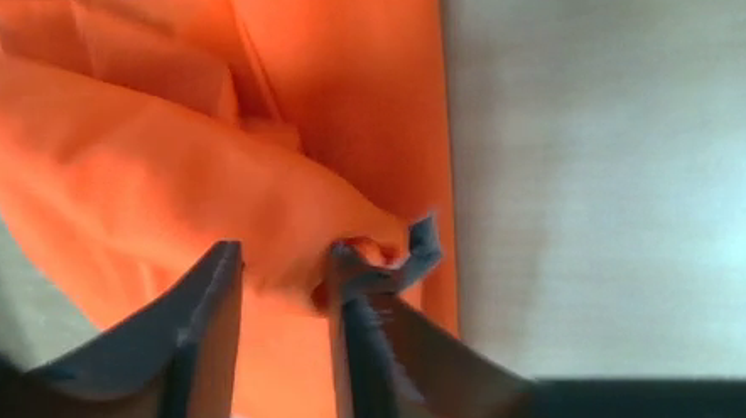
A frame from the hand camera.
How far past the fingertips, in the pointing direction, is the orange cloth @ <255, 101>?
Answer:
9.5 centimeters
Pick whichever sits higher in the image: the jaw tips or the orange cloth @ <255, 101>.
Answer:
the orange cloth @ <255, 101>
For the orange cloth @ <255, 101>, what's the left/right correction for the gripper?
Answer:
1.2 centimeters to the left
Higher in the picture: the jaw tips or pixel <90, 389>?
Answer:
the jaw tips
